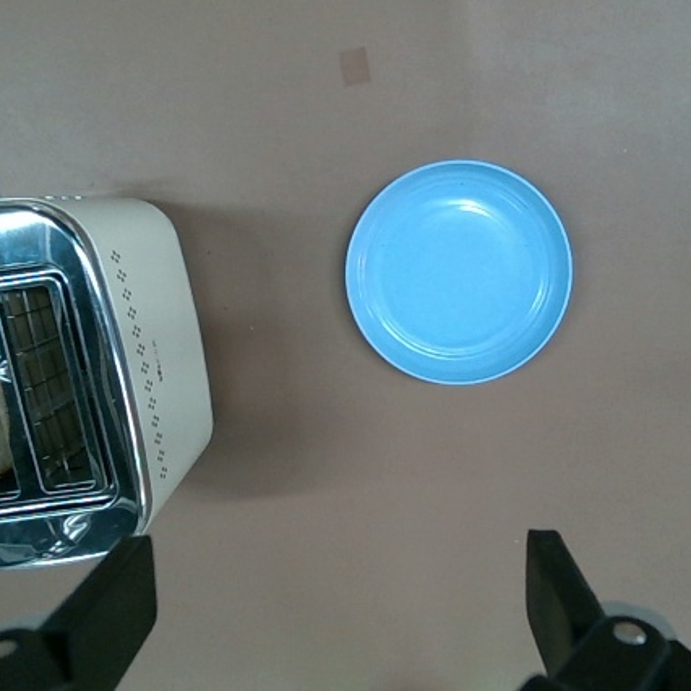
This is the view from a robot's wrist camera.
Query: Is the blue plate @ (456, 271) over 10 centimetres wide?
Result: yes
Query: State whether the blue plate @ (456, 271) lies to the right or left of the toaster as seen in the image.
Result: right
